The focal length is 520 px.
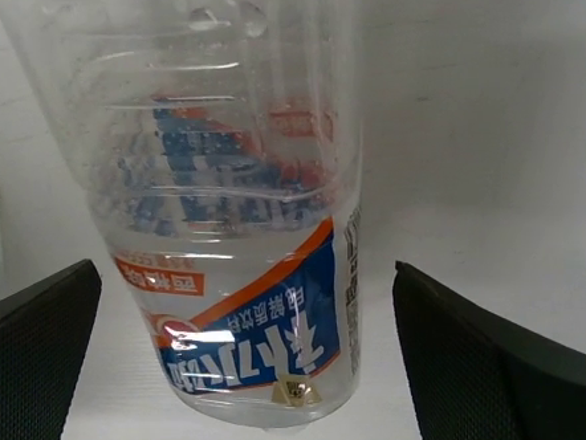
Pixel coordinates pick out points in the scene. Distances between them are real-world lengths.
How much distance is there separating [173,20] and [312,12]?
0.126 feet

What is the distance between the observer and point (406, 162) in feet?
0.540

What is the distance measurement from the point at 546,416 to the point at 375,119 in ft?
0.339

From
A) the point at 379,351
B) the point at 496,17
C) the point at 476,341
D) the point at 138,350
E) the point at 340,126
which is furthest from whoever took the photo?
the point at 138,350

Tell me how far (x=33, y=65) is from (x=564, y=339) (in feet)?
0.723

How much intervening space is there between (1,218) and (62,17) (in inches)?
3.90

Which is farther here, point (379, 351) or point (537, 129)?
point (379, 351)

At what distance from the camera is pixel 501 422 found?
0.081m

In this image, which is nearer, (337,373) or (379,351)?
(337,373)

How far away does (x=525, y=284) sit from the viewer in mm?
195

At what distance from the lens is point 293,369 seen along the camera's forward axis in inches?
5.37

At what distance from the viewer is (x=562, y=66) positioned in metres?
0.138

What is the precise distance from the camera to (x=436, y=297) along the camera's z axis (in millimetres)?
114

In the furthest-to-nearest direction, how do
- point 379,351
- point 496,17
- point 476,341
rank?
point 379,351 > point 496,17 > point 476,341

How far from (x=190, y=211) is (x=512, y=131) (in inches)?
3.91

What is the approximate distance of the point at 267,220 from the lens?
105 mm

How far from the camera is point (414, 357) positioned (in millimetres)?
127

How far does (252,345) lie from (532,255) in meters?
0.109

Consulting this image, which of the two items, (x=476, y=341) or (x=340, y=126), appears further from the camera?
(x=340, y=126)

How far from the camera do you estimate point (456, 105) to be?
149mm

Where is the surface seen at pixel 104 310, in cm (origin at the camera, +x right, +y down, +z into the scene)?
(-8.9, 4.3, 24.0)

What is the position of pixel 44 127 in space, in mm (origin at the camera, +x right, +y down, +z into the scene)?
(-84, -31, 171)

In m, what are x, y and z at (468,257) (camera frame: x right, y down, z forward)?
(0.063, 0.014, 0.189)
